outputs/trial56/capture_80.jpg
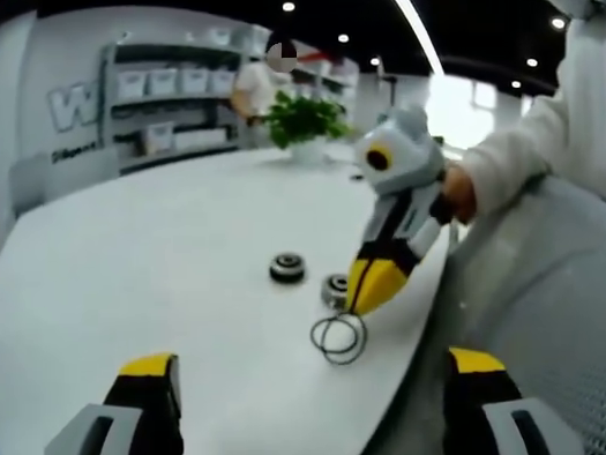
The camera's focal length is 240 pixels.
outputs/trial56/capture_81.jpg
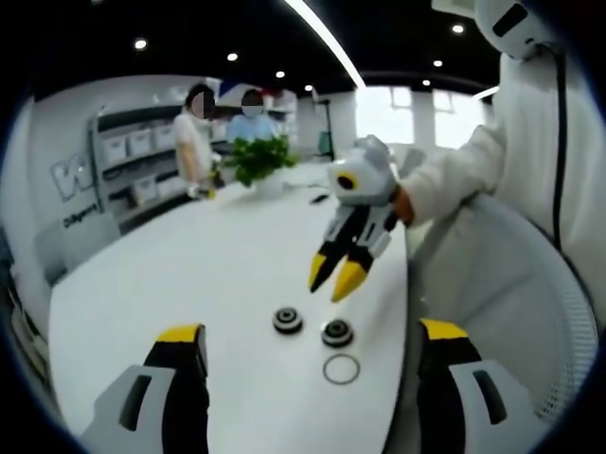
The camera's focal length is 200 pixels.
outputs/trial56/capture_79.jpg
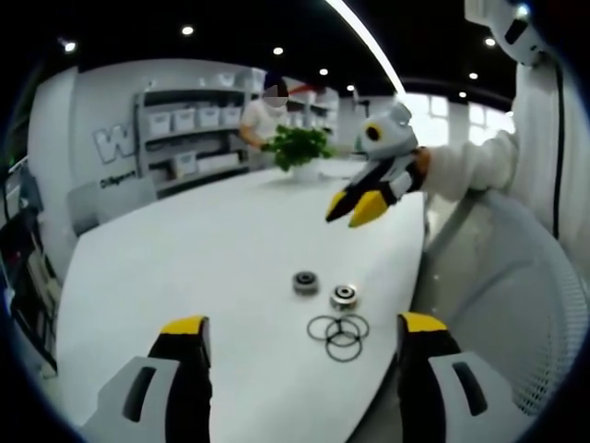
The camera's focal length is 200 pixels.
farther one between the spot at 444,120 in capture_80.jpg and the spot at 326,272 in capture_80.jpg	spot at 444,120 in capture_80.jpg
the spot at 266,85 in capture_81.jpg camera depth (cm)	351.9
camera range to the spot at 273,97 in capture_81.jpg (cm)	349.0
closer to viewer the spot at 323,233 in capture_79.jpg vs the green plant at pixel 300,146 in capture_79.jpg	spot at 323,233 in capture_79.jpg
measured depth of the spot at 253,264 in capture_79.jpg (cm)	36.8
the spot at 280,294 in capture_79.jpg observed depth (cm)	29.2
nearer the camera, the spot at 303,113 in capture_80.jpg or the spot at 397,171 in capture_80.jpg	spot at 397,171 in capture_80.jpg
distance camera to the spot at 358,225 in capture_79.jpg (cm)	21.4
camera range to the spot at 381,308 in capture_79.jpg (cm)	25.1
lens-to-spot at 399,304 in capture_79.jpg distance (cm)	25.3
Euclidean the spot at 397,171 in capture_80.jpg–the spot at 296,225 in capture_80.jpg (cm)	25.1
